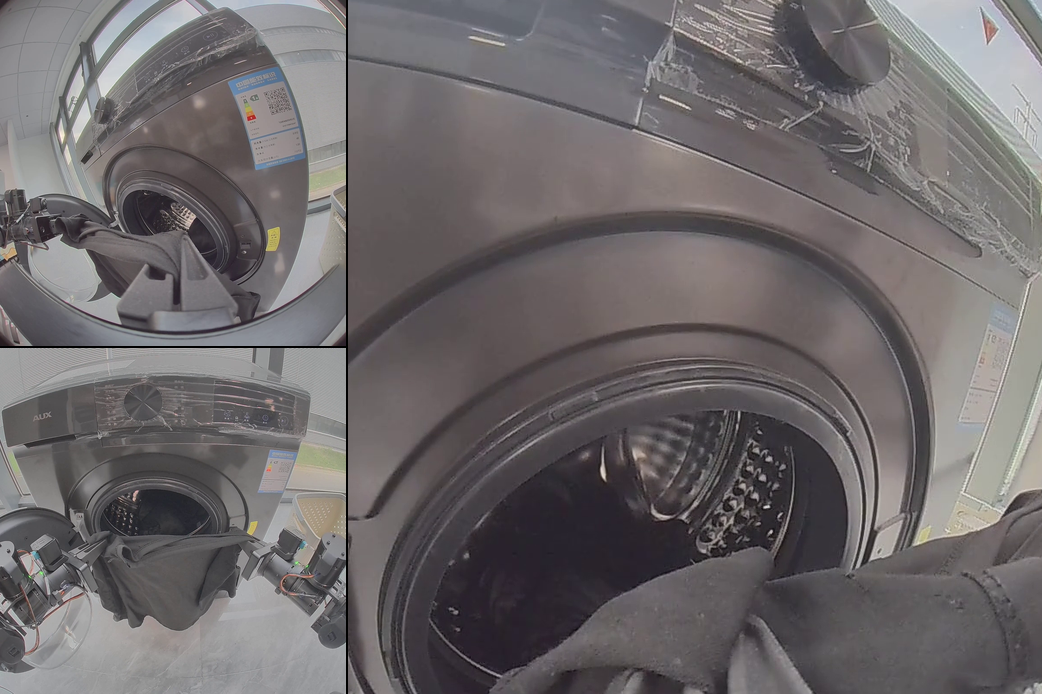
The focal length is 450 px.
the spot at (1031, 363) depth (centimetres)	164.3
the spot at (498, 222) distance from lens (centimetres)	14.6
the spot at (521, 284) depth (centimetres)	15.9
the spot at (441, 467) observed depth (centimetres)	16.0
